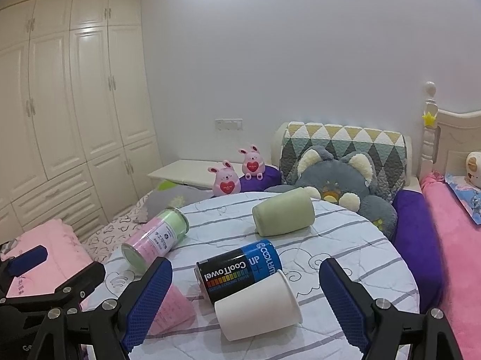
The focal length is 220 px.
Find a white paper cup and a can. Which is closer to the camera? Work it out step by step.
White paper cup: at (264, 307), depth ≈ 21.1 cm
Can: at (222, 275), depth ≈ 26.3 cm
Compare the depths: 21.1 < 26.3
Closer: white paper cup
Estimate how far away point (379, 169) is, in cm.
86.3
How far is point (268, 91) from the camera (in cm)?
121.9
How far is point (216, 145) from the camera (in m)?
1.649
